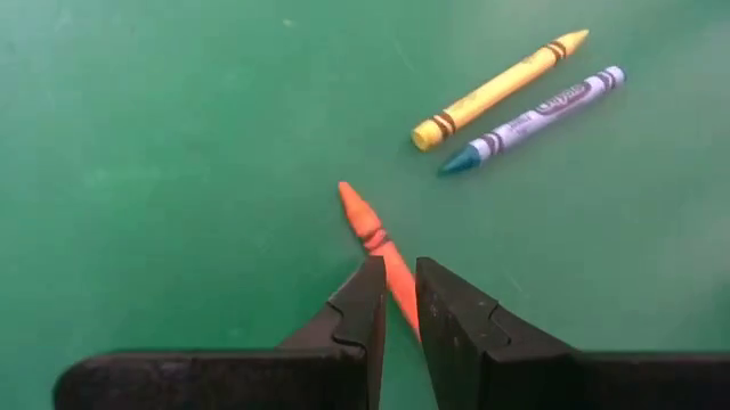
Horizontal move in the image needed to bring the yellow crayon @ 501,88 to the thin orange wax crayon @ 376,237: left.
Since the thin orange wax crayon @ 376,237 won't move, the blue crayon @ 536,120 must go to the left in the image to meet it.
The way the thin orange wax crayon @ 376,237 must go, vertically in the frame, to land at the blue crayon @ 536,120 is up.
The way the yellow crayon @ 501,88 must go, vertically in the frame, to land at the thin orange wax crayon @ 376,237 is down.
